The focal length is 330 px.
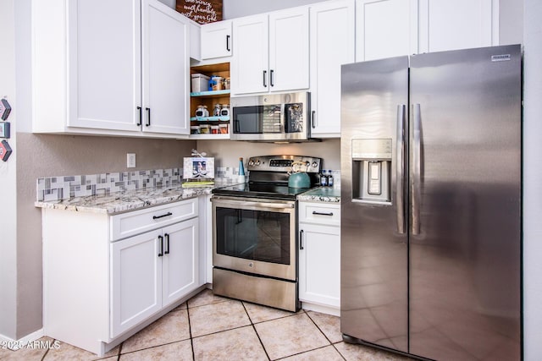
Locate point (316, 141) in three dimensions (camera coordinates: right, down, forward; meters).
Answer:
(0.38, -0.33, 2.75)

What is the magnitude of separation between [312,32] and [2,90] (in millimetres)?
1983

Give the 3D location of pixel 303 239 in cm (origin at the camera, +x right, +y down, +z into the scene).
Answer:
(23, 41, 228)

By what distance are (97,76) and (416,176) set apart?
1.88 metres

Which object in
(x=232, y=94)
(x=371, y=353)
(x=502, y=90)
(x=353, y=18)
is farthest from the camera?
(x=232, y=94)

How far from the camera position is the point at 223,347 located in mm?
1928

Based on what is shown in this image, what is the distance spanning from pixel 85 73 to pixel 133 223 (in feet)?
2.96

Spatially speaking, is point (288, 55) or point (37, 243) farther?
point (288, 55)

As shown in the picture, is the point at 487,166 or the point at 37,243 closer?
the point at 487,166

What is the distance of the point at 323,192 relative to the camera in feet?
7.79

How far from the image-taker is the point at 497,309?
1.57m

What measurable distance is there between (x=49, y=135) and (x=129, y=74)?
615 millimetres

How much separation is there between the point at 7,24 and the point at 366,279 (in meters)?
2.47

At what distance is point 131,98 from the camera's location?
2172 mm

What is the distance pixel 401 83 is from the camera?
1.71 meters

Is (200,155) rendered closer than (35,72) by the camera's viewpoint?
No

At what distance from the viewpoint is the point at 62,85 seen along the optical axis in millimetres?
1785

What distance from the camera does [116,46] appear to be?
2.05m

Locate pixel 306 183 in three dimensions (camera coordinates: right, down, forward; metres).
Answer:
(0.29, 0.03, 2.60)

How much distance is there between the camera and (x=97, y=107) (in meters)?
1.94

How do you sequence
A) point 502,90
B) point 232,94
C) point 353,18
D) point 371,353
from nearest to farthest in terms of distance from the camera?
point 502,90
point 371,353
point 353,18
point 232,94

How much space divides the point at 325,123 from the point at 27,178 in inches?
75.7

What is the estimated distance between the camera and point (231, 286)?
251cm
